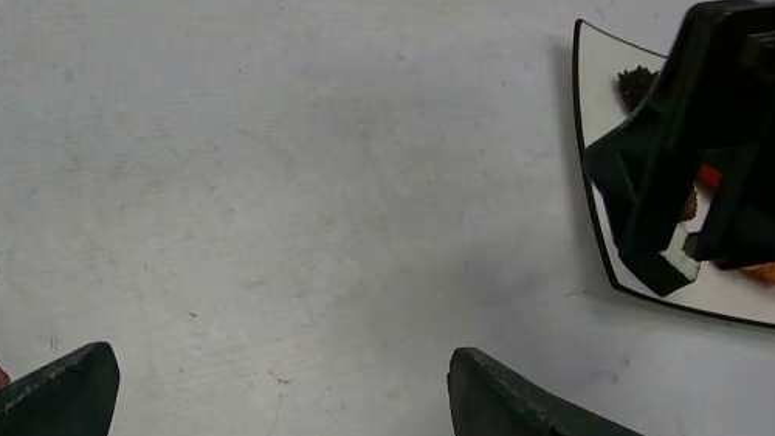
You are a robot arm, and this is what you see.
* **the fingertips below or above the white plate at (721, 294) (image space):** below
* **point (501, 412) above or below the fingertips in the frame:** below
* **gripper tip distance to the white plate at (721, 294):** 40.2cm
